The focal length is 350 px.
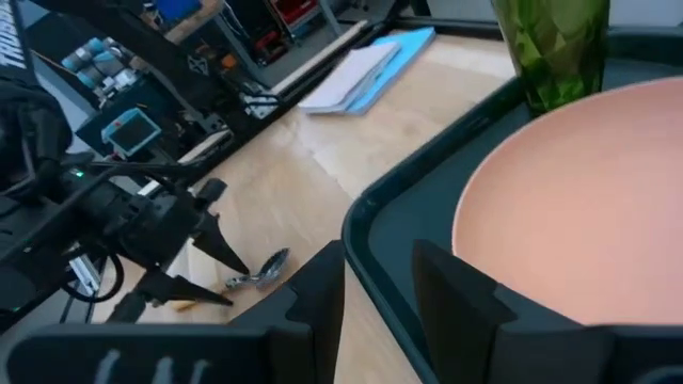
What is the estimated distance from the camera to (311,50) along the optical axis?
123.47 inches

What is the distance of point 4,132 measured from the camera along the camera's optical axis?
274 mm

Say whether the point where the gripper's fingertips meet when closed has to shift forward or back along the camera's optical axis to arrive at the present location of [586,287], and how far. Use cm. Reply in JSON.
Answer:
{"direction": "forward", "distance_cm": 10.7}

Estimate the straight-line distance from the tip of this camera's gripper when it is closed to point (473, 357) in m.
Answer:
0.048

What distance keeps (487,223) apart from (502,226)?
0.012 metres

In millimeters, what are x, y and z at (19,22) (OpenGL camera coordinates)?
(-324, 170, -343)

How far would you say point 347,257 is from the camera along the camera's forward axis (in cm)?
31.9

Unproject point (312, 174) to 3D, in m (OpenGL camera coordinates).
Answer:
(-0.044, 0.026, -0.485)

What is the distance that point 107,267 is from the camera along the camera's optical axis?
0.613 metres

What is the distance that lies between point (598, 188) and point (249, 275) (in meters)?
0.348

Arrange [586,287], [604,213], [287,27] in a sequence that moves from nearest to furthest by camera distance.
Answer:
[586,287], [604,213], [287,27]

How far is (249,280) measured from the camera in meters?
0.392

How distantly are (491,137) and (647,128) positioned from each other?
0.124 meters

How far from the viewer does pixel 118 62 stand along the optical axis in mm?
2194

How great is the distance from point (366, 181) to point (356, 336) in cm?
18.7

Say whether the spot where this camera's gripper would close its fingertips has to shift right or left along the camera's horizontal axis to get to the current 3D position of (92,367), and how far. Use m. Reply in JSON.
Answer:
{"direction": "left", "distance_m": 0.037}

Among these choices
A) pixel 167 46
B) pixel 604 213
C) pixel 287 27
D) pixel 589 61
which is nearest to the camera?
pixel 604 213

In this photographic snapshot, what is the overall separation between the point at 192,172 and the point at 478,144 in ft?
1.734

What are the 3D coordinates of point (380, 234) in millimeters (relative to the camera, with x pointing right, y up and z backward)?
(36, -41, -343)

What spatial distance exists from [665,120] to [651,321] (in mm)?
156

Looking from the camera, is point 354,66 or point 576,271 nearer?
point 576,271

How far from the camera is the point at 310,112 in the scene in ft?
2.019

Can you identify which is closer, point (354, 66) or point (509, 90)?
point (509, 90)

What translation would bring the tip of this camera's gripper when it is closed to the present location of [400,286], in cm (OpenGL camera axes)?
(3.7, -6.0, -18.1)

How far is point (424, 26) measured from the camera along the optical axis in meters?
0.610

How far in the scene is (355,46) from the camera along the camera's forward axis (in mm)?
705

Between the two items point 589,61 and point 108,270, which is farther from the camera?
point 108,270
